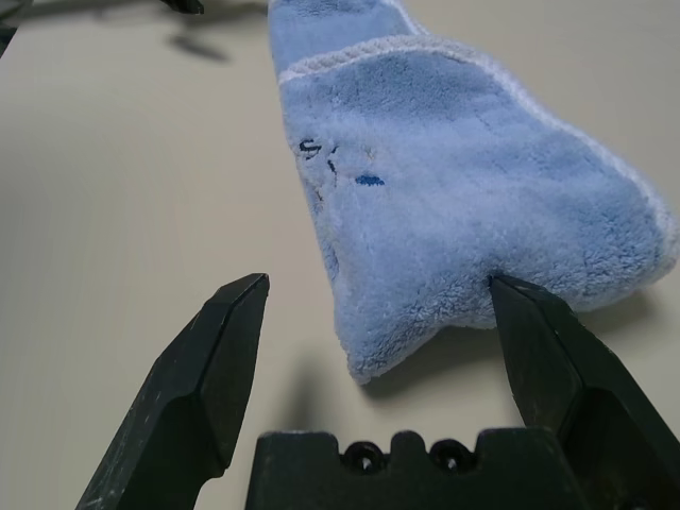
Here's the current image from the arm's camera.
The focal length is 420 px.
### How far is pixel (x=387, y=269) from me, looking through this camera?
About 0.12 m.

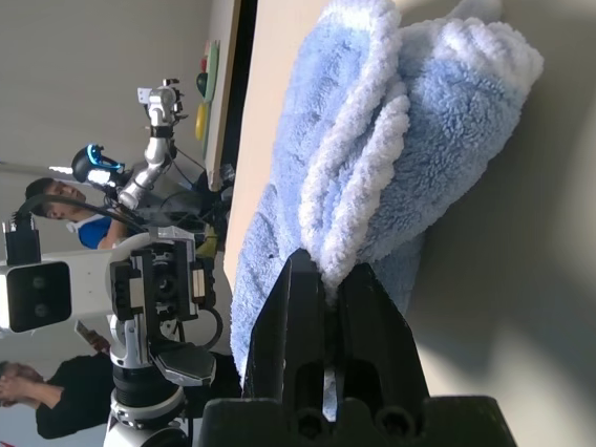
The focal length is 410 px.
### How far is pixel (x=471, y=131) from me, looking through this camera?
About 0.10 m.

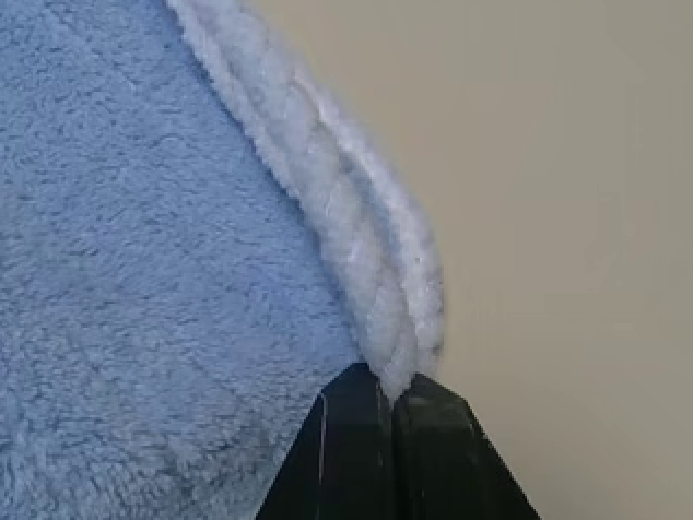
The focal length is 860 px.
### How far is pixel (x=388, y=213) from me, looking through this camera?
About 0.13 m.

